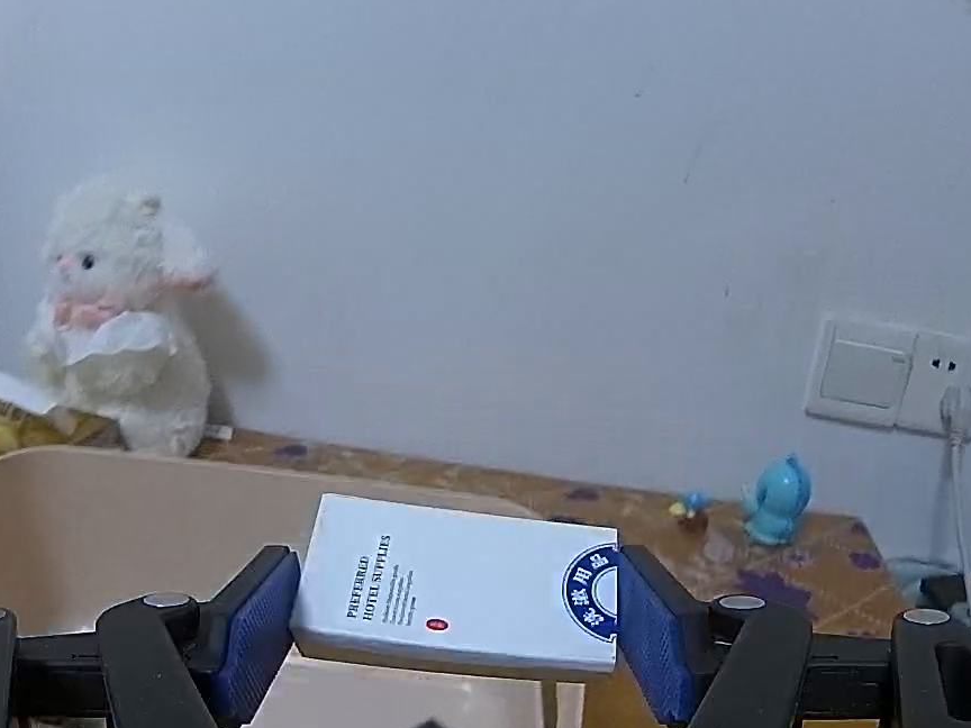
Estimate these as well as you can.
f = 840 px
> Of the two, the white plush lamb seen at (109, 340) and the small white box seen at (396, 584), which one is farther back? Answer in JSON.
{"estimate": "white plush lamb"}
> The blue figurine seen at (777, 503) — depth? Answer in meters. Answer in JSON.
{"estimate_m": 0.602}
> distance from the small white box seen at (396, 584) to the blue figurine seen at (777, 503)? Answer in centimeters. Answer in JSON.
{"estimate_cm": 54.2}
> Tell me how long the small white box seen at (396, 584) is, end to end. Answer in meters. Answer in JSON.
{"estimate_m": 0.049}
